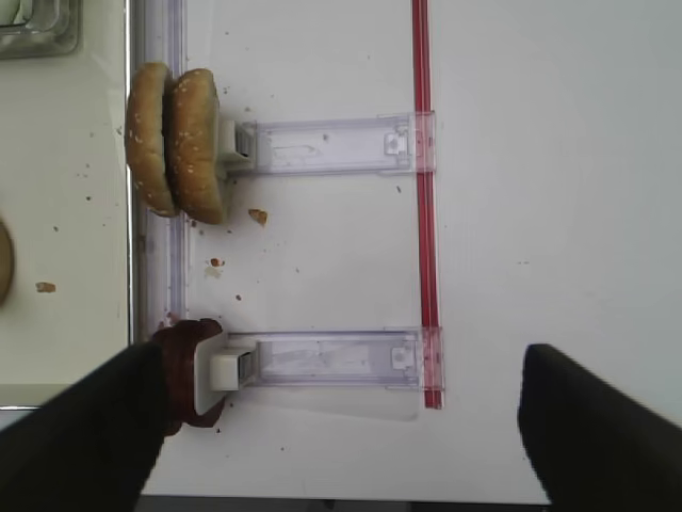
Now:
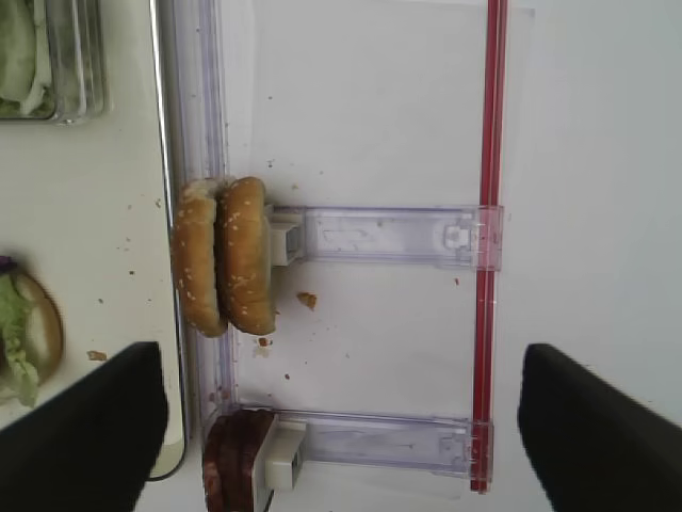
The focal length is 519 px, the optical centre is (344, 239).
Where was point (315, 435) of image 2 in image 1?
[266, 357]
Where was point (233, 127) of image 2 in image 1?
[192, 59]
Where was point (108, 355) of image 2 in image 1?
[57, 287]
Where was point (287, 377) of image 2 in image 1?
[238, 297]
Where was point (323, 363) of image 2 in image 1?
[274, 279]
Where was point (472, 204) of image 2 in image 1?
[408, 111]
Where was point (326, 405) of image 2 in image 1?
[277, 325]
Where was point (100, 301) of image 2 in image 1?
[55, 229]
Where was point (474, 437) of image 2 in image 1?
[425, 343]
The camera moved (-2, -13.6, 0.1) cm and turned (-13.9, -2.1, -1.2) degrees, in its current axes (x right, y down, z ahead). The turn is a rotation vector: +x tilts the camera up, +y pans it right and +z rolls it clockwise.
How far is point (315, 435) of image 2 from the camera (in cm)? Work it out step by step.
Same point in image 1: (266, 357)
Lens distortion: small
Without the rotation = (266, 357) rotated by (13.9, 2.1, 1.2) degrees = (286, 227)
Shift in y = 227 - 435 = -208 px
Pixels from centre = 227 - 239 = -12 px
Depth = (focal length · move down - pixels from centre · move ahead) / shift = (519 · (-13.6) - (-12) · 0.1) / (-208) = (-7058.4 - (-1.2)) / (-208) = -7057.2 / (-208) = 33.9 cm
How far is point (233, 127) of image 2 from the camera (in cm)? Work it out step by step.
Same point in image 1: (192, 59)
Lens distortion: small
Without the rotation = (192, 59) rotated by (13.9, 2.1, 1.2) degrees = (200, -99)
Shift in y = -99 - 127 = -226 px
Pixels from centre = -99 - 239 = -338 px
Depth = (focal length · move down - pixels from centre · move ahead) / shift = (519 · (-13.6) - (-338) · 0.1) / (-226) = (-7058.4 - (-33.8)) / (-226) = -7024.6 / (-226) = 31.1 cm
